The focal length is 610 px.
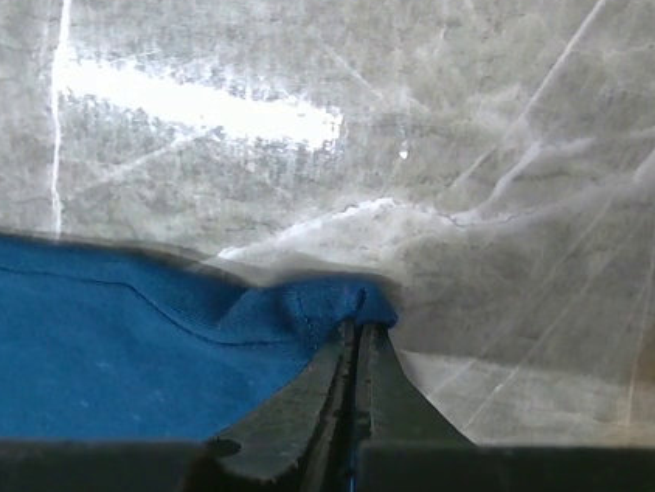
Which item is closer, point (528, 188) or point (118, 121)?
point (528, 188)

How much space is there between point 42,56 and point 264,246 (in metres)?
0.063

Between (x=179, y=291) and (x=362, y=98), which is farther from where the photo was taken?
(x=179, y=291)

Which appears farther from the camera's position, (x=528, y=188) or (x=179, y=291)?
(x=179, y=291)

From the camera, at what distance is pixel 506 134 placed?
4.57 inches

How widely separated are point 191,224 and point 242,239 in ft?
0.043

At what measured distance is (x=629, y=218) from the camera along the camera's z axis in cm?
11.7

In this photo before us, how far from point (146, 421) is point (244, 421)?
122mm

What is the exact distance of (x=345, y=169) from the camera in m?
0.131

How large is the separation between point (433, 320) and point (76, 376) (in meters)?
0.116

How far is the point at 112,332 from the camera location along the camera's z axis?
17.8 centimetres

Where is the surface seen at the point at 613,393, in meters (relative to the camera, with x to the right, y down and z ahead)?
(0.069, 0.035, 0.140)

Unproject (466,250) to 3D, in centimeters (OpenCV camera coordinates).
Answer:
(3.1, 0.1, 13.2)

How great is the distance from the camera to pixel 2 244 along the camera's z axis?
0.561ft

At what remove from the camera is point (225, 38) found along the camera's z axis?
0.405 ft

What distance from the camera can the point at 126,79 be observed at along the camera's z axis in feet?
0.443

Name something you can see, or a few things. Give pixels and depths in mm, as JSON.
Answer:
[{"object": "navy t-shirt", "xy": [30, 340], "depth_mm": 189}]

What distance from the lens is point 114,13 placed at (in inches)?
5.03
